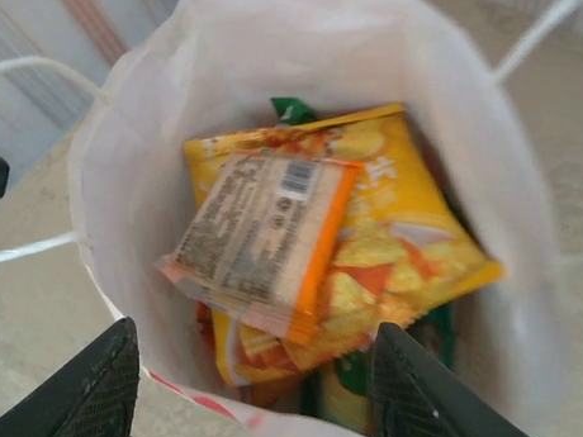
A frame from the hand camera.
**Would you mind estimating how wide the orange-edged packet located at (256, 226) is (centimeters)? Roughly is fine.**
Looks like 7 centimeters.

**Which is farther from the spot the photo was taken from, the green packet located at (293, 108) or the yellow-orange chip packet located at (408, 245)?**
The green packet, it's more distant.

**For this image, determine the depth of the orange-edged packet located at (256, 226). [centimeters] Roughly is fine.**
About 25 centimeters.

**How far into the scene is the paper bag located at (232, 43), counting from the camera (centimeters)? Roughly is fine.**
That's 28 centimeters.

